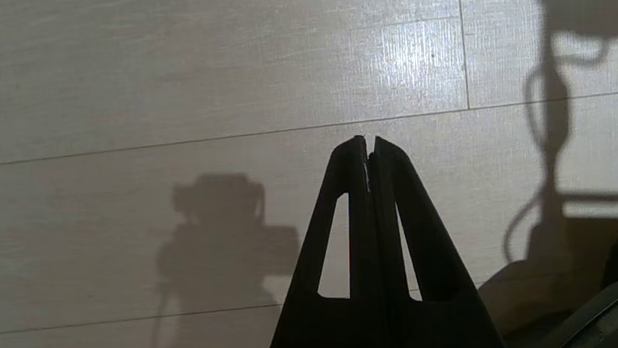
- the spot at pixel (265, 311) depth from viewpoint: 56.4 centimetres.
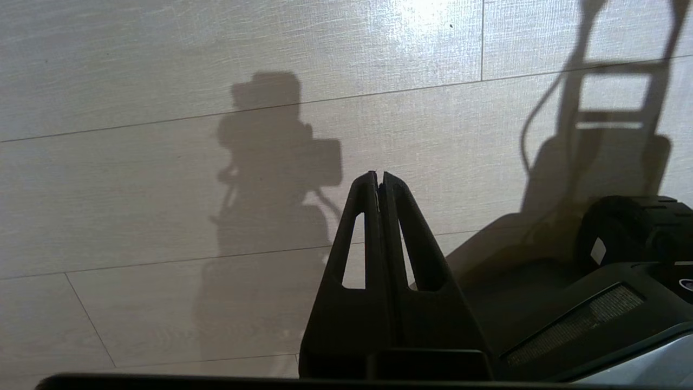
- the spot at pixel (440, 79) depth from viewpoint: 40.4 centimetres.
